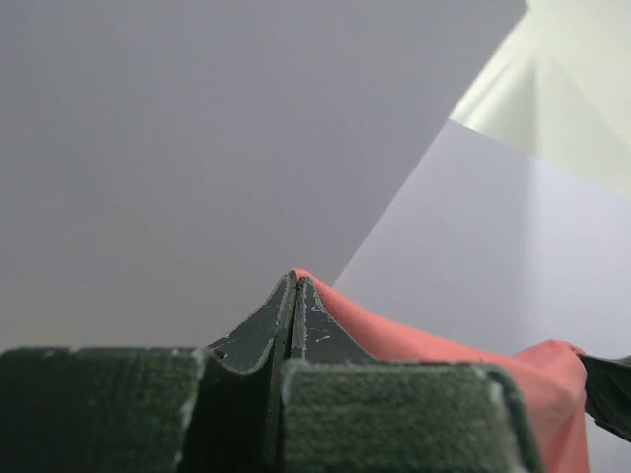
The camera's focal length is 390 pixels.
### Could you work out the distance between the surface at (101, 290) and the surface at (341, 141) (cm)? A rough figure will do.
56

### Which is farther from the spot the photo was taken from, the surface at (413, 238) or the surface at (601, 197)?
surface at (413, 238)

### Where along the depth axis is the surface at (217, 84), counting from the camera (cm)? A rough figure will do.
63

### Does the surface at (101, 290) sit beyond the 35 centimeters mark from the camera?
yes

